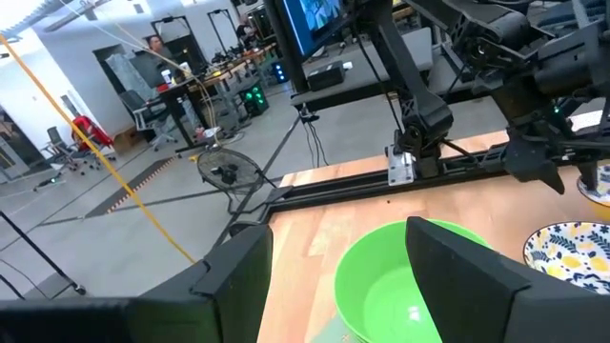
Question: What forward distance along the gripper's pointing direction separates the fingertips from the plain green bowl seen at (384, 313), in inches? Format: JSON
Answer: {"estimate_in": 3.9}

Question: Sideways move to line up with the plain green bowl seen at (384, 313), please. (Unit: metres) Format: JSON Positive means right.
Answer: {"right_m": 0.052}

